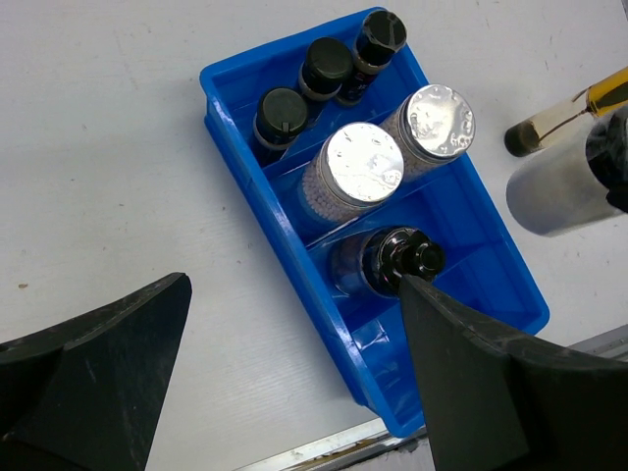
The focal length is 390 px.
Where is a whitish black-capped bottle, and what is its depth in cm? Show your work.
Location: (280, 120)
Endpoints: (257, 112), (293, 140)
Apparent size = √((293 − 257)² + (140 − 112)²) = 46 px
Real size ≈ 3.5 cm
Depth = focal length × real size / apparent size = 390 × 3.5 / 46 = 29.7 cm
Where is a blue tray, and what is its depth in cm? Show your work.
Location: (447, 203)
Endpoints: (283, 264), (470, 163)
Apparent size = √((470 − 283)² + (264 − 163)²) = 213 px
Real size ≈ 20.4 cm
Depth = focal length × real size / apparent size = 390 × 20.4 / 213 = 37.4 cm
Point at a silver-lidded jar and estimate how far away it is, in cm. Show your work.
Location: (433, 125)
Endpoints: (412, 94), (446, 163)
Apparent size = √((446 − 412)² + (163 − 94)²) = 77 px
Real size ≈ 5.5 cm
Depth = focal length × real size / apparent size = 390 × 5.5 / 77 = 27.9 cm
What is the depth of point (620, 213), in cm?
23.8
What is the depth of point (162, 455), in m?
0.342
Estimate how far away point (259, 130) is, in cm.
30.8
